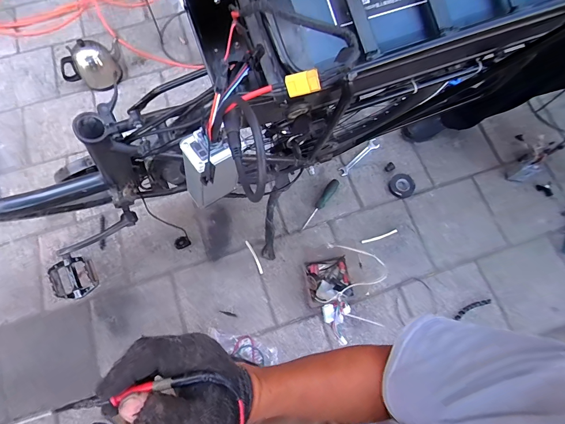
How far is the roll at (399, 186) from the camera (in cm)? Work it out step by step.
Endpoints: (387, 186), (415, 186)
Physical size ≈ 9.0 cm
Apparent size = 415 - 387 = 28 px
Focal length ≈ 330 px
Distance = focal length × physical size / apparent size = 330 × 9.0 / 28 = 106.1 cm
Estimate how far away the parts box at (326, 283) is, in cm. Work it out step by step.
Endpoints: (306, 285), (349, 276)
Physical size ≈ 12.8 cm
Apparent size = √((349 - 306)² + (285 - 276)²) = 44 px
Distance = focal length × physical size / apparent size = 330 × 12.8 / 44 = 96.0 cm
